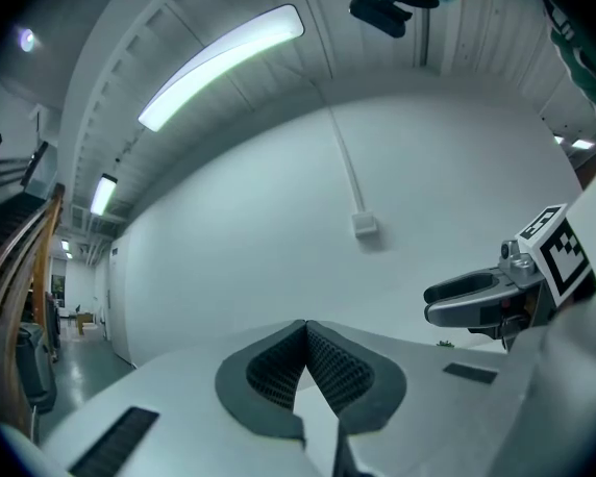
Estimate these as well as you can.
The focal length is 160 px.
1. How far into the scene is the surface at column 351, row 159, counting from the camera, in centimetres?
Somewhere near 71.3 centimetres.
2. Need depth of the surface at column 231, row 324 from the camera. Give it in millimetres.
The depth is 756 millimetres.
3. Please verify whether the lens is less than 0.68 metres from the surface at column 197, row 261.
No
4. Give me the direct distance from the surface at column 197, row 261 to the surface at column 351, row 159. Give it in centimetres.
The distance is about 111.1 centimetres.
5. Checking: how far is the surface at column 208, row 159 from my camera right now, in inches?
It's about 47.3 inches away.
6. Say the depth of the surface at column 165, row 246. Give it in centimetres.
It's 118.3 centimetres away.
